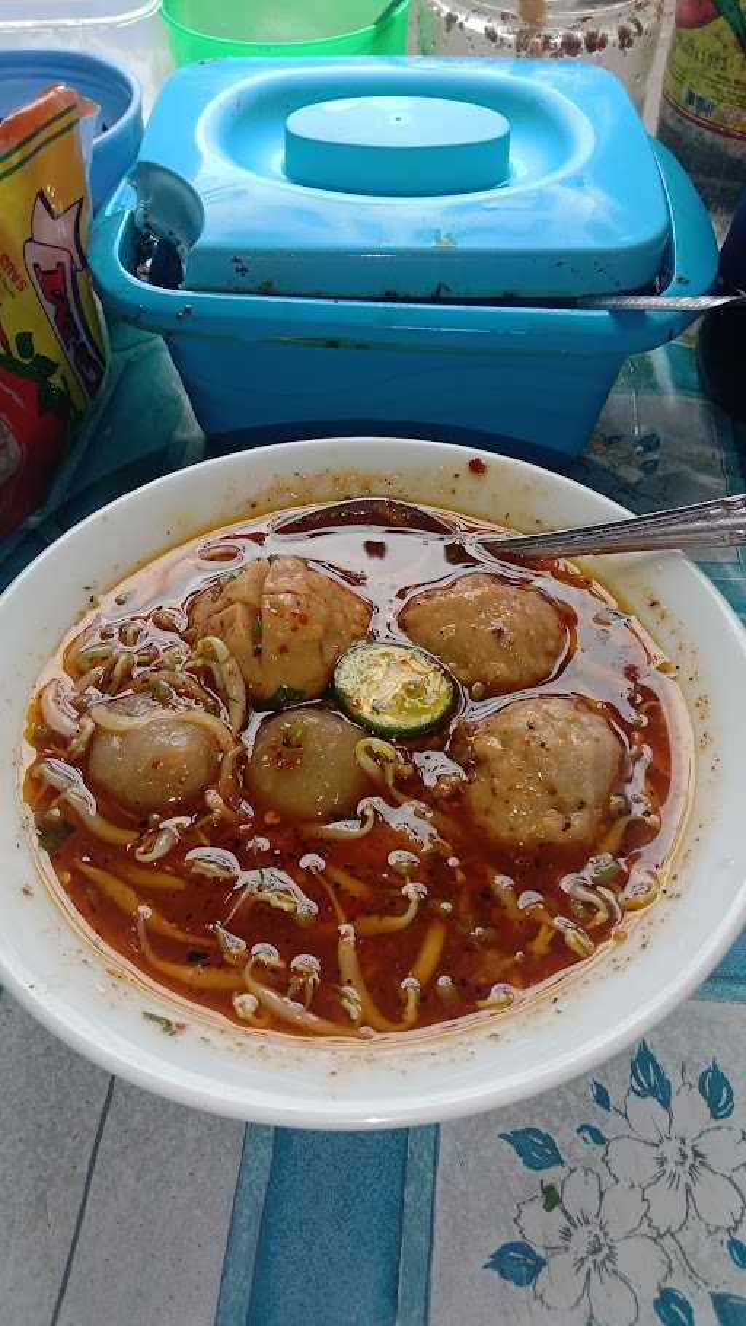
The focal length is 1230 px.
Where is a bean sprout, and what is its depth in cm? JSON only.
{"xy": [284, 1001], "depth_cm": 27.3}
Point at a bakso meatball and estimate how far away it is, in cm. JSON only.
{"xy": [284, 627], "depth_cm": 31.9}
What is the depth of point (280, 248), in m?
0.345
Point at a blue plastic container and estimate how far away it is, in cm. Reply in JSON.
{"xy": [398, 248], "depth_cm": 34.3}
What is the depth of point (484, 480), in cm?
35.4
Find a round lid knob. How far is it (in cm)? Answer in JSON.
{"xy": [397, 146], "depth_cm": 35.9}
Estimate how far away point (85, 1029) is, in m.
0.248
